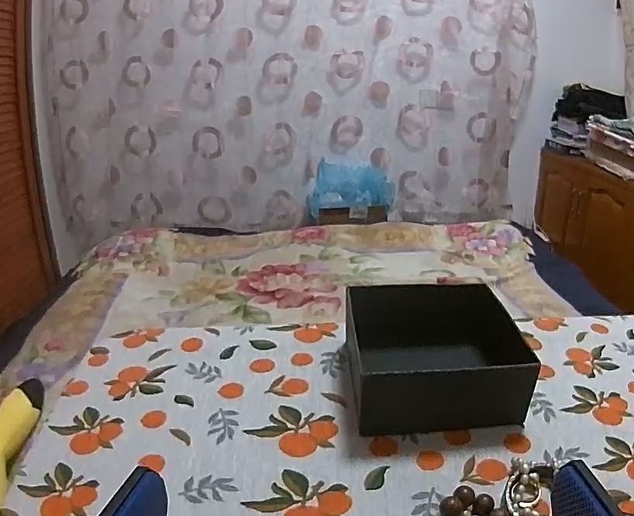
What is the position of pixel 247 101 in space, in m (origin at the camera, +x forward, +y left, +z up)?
(2.059, 0.317, 0.710)

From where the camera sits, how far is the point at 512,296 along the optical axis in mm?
1155

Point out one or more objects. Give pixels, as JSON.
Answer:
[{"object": "box", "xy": [442, 358]}]

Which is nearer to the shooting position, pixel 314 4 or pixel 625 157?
pixel 625 157

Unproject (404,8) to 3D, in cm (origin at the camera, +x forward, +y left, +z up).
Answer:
(195.3, -36.6, 115.6)

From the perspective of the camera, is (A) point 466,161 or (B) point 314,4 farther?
(A) point 466,161

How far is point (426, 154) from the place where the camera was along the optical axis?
218.6 cm

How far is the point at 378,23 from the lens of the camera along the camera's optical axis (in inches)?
77.95

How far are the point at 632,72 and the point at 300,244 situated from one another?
1744mm

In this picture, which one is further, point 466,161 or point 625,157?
point 466,161

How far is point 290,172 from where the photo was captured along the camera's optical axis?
7.204ft

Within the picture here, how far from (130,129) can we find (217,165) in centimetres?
45.2

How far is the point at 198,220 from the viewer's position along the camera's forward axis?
2.221 meters

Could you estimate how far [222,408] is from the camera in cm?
35.2

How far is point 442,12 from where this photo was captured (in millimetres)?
1954

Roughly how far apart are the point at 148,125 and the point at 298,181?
29.55 inches

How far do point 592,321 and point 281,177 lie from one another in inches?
73.38

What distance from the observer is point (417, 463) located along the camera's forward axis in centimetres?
29.1
